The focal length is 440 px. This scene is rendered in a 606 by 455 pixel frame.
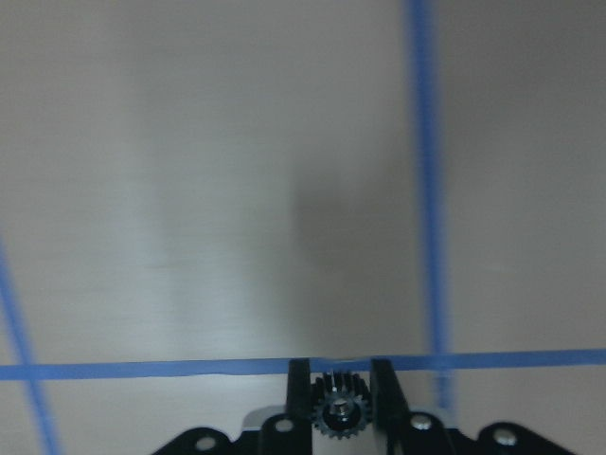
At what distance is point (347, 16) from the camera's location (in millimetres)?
210

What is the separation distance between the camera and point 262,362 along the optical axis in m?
0.257

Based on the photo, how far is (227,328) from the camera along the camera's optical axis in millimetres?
252

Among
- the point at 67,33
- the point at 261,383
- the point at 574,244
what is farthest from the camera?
the point at 261,383

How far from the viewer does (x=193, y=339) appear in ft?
0.835

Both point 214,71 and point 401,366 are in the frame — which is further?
point 401,366

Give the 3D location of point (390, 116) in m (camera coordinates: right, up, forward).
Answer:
(0.043, 0.057, 0.221)

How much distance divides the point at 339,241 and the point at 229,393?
11.5 cm

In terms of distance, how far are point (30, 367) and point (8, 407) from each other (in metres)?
0.034

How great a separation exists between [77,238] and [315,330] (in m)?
0.142

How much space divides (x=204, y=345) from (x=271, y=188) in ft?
0.331

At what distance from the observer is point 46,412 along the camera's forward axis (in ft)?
0.884

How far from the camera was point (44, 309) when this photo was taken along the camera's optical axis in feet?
0.827

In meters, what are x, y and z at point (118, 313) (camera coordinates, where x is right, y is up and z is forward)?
(-0.107, -0.048, 0.251)

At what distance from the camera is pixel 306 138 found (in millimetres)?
225

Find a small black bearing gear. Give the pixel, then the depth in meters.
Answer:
(341, 413), 0.157 meters

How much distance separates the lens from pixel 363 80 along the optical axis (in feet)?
0.712

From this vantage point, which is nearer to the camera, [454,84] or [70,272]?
[454,84]
